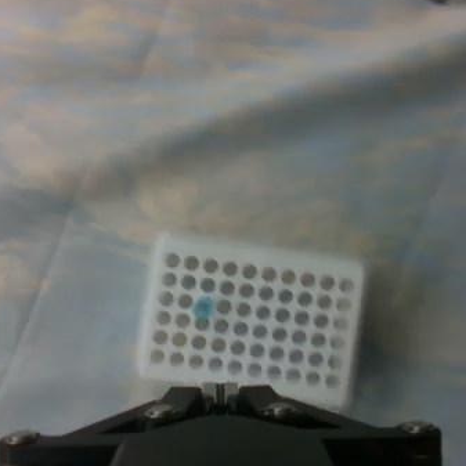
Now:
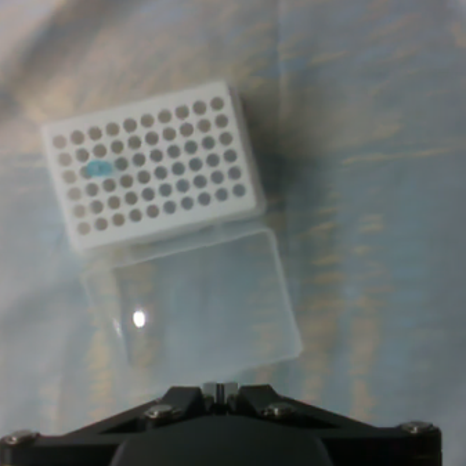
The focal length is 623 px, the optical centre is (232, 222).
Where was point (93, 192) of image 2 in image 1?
[182, 324]
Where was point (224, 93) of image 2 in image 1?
[358, 278]
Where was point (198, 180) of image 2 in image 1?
[294, 354]
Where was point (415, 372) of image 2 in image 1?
out of view
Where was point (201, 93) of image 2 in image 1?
[334, 268]
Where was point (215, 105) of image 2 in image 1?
[343, 286]
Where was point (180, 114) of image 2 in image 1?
[305, 280]
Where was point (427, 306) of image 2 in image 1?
out of view
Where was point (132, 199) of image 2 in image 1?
[218, 346]
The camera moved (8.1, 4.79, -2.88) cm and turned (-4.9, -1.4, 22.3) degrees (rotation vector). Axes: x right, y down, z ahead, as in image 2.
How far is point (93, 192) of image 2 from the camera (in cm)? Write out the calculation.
Same point in image 1: (182, 324)
Lens distortion: small
With the camera's turn undone = (182, 324) rotated by (4.9, 1.4, -22.3) degrees = (229, 279)
Shift in x = 229 - 93 = 136 px
Pixels from centre = 229 - 232 = -3 px
Depth = (focal length * move right - pixels from centre * move ahead) / shift = (623 * 8.1 - (-3) * (-2.88)) / 136 = (5046.3 - 8.64) / 136 = 5037.66 / 136 = 37.0 cm
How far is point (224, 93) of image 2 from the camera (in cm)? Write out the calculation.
Same point in image 1: (358, 278)
Lens distortion: small
With the camera's turn undone = (358, 278) rotated by (4.9, 1.4, -22.3) degrees = (375, 171)
Shift in x = 375 - 224 = 151 px
Pixels from centre = 375 - 232 = 143 px
Depth = (focal length * move right - pixels from centre * move ahead) / shift = (623 * 8.1 - 143 * (-2.88)) / 151 = (5046.3 - (-411.84)) / 151 = 5458.14 / 151 = 36.1 cm
